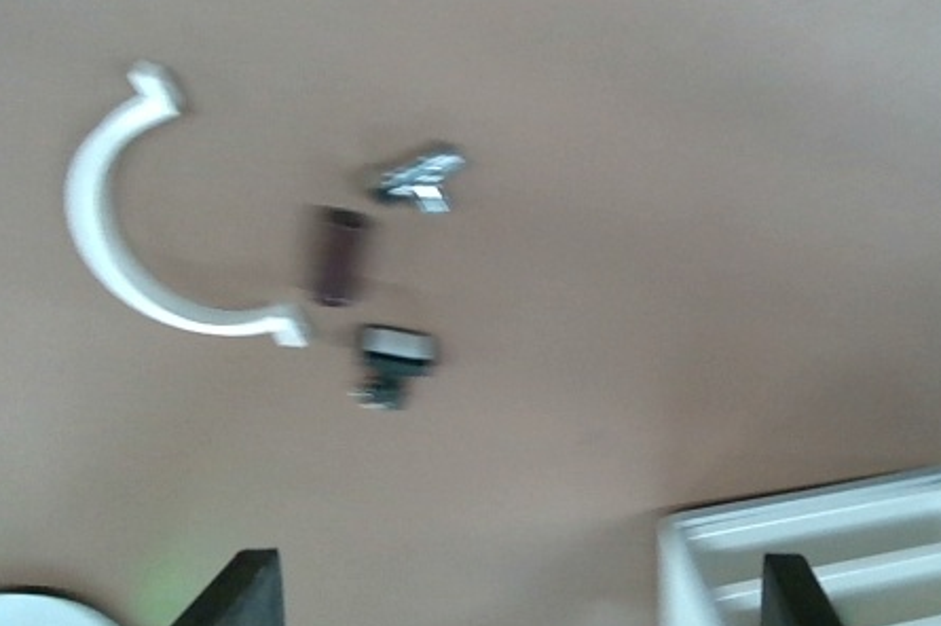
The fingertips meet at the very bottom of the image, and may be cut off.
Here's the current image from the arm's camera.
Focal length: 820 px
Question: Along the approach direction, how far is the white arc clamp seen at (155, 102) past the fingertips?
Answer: It's 0.330 m.

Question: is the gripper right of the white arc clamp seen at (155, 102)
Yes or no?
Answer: yes

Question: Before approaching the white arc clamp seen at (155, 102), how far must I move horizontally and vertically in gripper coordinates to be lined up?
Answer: It's 0.237 m left and 0.145 m up.

